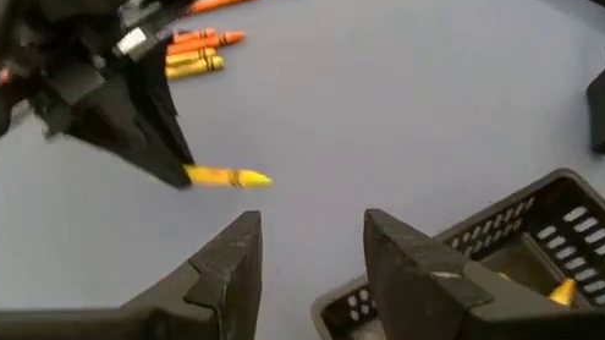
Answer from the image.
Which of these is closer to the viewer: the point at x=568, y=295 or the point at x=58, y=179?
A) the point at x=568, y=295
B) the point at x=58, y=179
A
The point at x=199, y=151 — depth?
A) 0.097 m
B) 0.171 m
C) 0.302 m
C
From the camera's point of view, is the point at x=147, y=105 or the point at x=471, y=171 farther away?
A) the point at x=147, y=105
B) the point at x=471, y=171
B
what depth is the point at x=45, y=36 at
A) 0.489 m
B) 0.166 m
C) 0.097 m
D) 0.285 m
B
